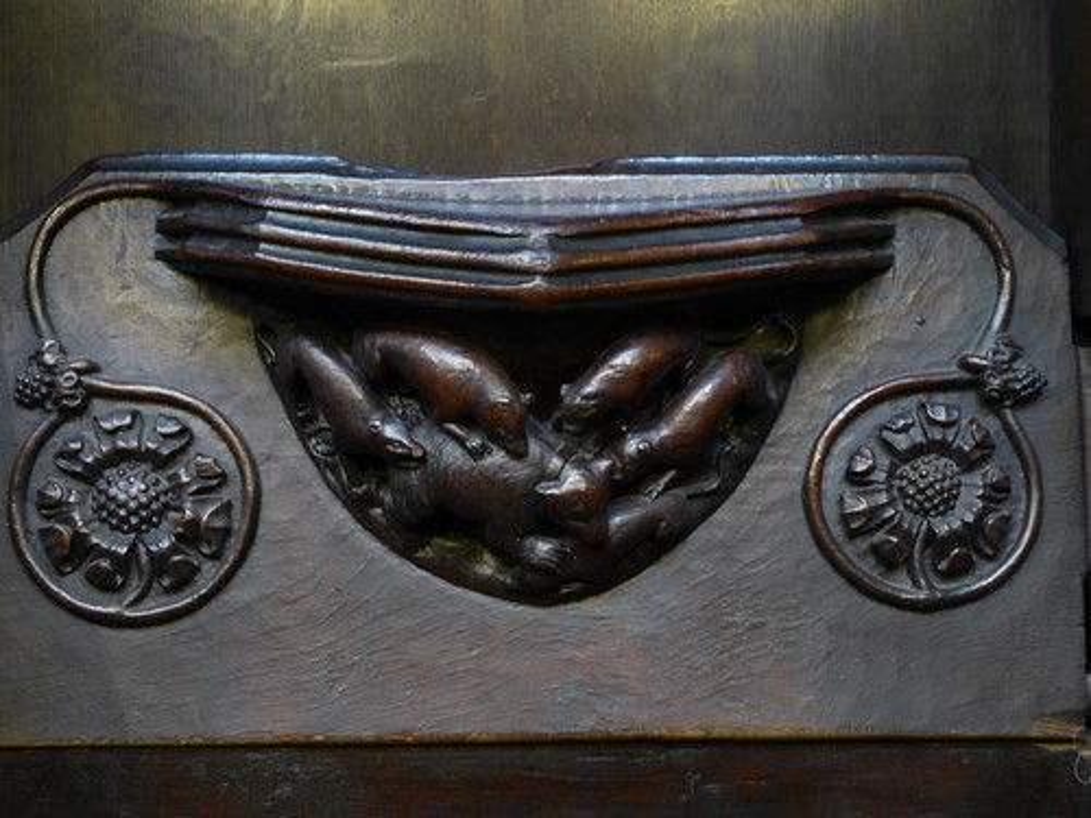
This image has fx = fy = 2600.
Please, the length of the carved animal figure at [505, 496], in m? 0.124 m
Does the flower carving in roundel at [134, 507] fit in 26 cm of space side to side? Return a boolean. true
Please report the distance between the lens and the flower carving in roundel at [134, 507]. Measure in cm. 150.5 cm
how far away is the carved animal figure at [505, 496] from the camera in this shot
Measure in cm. 147.9 cm
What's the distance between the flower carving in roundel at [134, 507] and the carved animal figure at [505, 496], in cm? 21.7 cm
